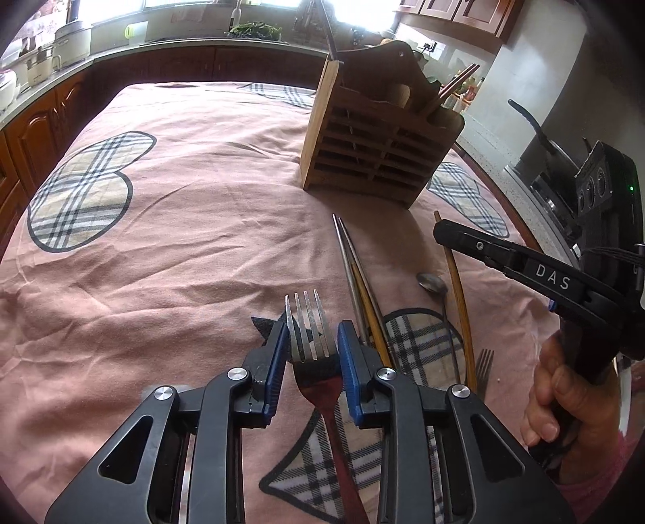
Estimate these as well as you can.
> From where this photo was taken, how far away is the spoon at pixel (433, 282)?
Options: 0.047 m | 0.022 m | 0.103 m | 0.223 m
0.223 m
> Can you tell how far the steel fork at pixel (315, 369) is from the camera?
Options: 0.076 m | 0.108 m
0.108 m
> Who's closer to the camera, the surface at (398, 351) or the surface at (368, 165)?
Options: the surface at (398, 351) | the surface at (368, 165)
the surface at (398, 351)
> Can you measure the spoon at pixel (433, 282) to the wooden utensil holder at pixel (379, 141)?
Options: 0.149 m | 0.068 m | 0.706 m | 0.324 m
0.149 m
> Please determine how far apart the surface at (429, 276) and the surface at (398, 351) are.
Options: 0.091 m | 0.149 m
0.091 m
